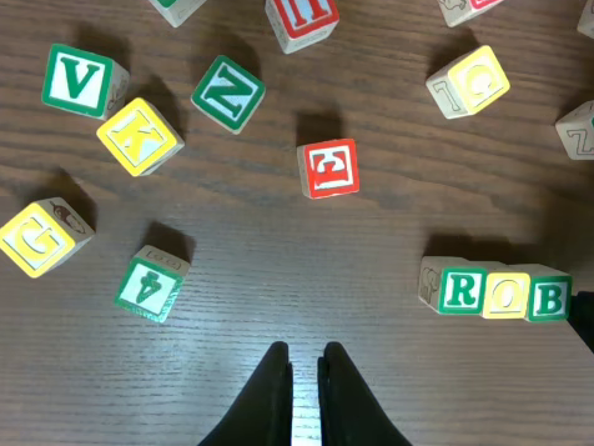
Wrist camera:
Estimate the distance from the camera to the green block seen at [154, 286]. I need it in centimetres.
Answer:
22.2cm
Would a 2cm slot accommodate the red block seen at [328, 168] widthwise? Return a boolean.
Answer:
false
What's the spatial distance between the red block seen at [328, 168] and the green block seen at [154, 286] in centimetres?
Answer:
11.6cm
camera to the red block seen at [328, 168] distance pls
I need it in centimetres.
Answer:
22.7cm
